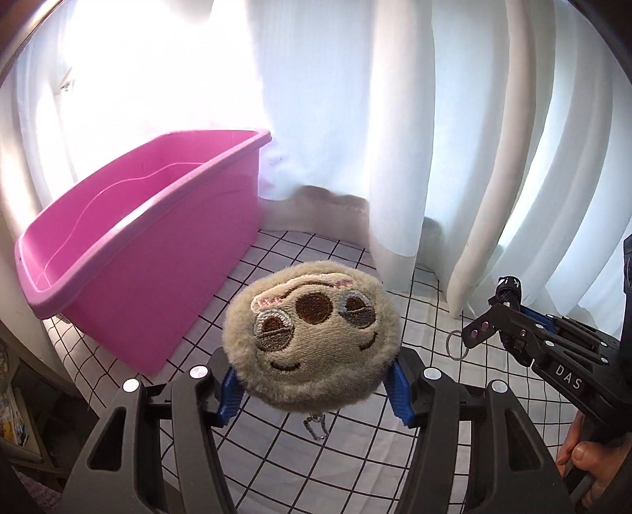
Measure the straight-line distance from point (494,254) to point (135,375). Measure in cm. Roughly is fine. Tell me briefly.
The straight-line distance between point (494,254) and point (135,375) is 49 cm.

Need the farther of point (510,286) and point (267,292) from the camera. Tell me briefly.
Of point (510,286) and point (267,292), the one sitting further away is point (510,286).

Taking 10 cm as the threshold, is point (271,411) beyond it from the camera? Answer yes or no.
yes

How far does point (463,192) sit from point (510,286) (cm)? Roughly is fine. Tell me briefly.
The Euclidean distance from point (510,286) to point (463,192) measures 18 cm.

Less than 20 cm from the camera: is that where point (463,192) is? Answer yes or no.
no

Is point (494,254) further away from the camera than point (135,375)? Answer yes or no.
yes

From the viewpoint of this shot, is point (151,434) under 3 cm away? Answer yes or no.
no

